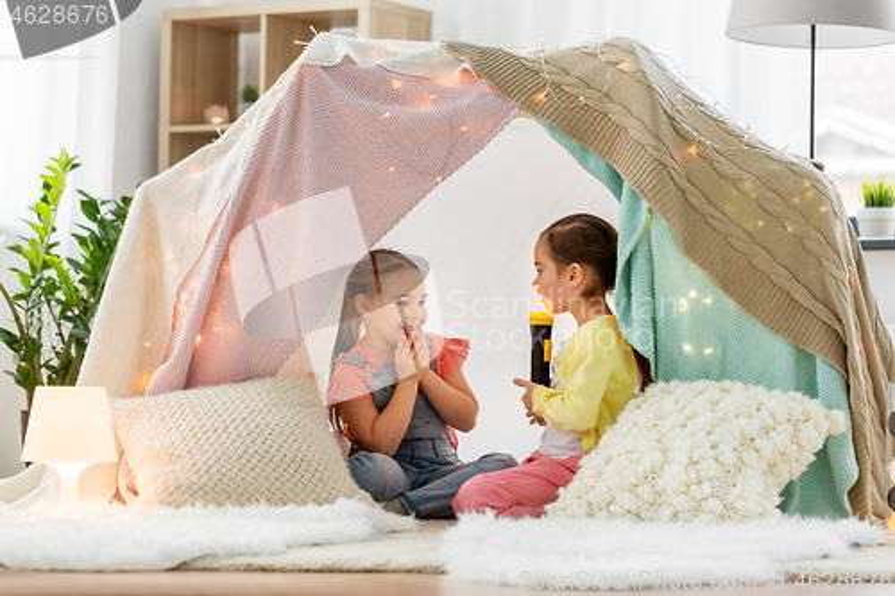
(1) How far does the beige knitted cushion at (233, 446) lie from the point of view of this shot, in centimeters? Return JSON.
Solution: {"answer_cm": 288}
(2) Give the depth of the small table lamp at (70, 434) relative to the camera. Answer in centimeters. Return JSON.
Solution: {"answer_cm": 287}
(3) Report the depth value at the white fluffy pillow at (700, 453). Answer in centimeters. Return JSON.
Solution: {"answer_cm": 273}
